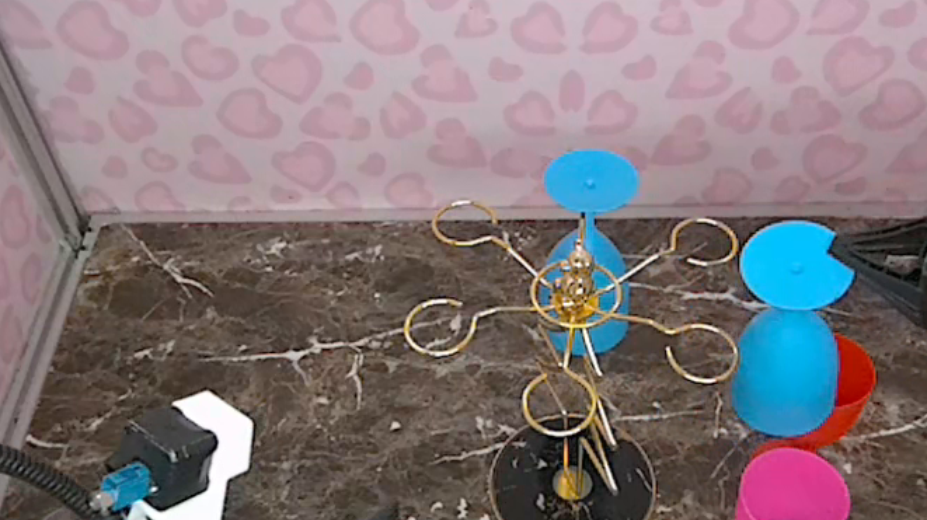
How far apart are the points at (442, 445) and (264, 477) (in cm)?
17.4
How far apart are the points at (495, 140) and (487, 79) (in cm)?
8.0
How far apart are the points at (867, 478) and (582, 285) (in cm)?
42.5
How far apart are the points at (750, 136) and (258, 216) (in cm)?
58.2
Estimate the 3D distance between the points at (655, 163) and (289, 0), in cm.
44.4
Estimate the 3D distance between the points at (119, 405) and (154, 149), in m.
0.309
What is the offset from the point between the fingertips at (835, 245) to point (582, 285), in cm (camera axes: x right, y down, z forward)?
-17.0, 2.6, 3.9
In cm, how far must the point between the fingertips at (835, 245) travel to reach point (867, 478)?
37.7
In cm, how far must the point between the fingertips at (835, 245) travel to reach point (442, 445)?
46.5
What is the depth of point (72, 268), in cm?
122.8
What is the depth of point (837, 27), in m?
1.081
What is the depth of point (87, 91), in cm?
113.2
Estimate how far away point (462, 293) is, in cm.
115.8
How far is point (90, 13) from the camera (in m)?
1.062
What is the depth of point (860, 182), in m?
1.244
